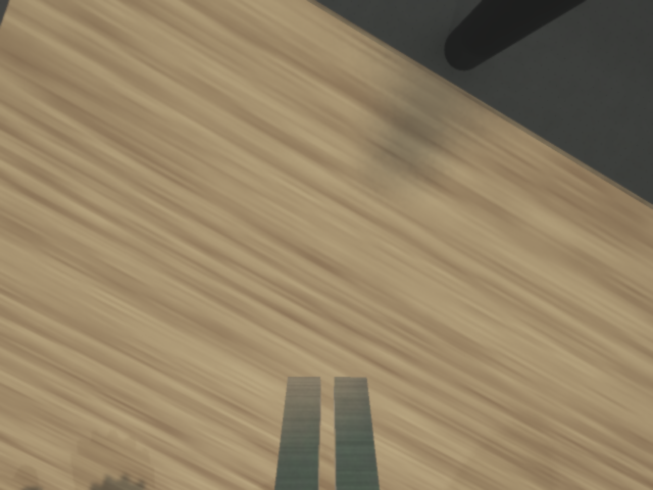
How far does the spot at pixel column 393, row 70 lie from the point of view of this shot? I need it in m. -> 0.161 meters.
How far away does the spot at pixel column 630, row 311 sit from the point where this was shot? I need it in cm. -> 17.8 centimeters.
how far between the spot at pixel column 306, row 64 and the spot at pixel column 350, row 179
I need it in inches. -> 1.8 inches.
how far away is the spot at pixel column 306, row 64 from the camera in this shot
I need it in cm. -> 16.1 centimeters.
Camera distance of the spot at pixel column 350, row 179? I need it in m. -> 0.170 meters.
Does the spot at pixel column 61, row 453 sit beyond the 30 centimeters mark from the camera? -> Nope.
